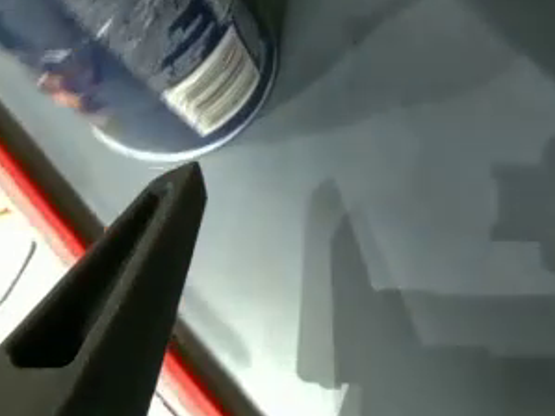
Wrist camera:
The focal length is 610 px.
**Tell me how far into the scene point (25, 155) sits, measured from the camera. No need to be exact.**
Point (25, 155) sits about 11 inches away.

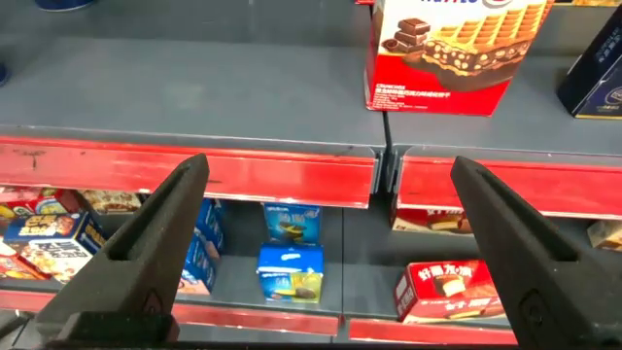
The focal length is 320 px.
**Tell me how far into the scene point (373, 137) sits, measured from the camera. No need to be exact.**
Point (373, 137) sits about 9 inches away.

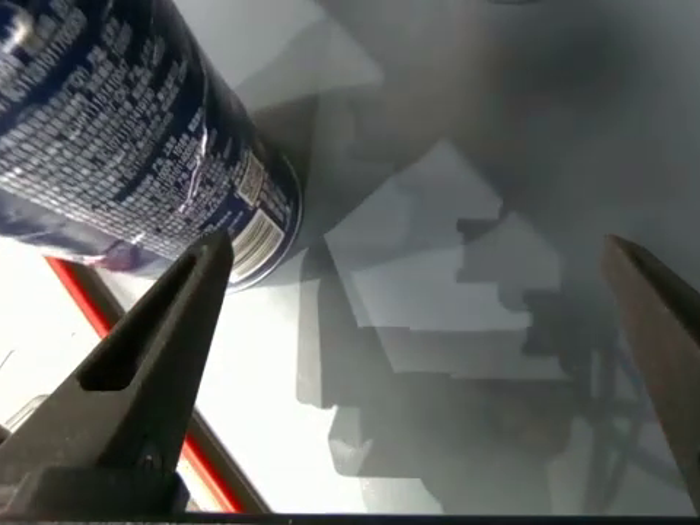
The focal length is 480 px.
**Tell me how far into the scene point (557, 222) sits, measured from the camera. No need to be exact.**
Point (557, 222) sits about 7 inches away.

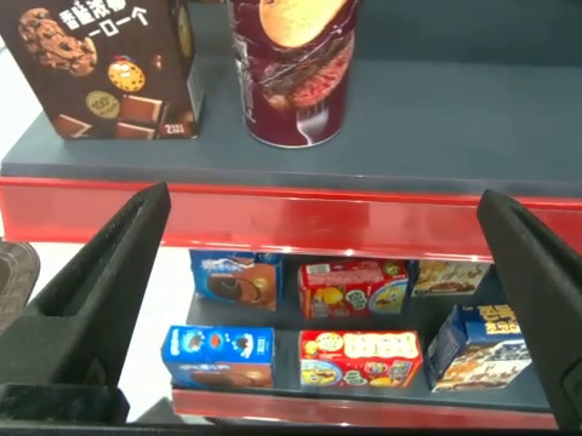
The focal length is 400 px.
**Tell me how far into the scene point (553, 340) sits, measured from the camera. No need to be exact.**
Point (553, 340) sits about 3 inches away.

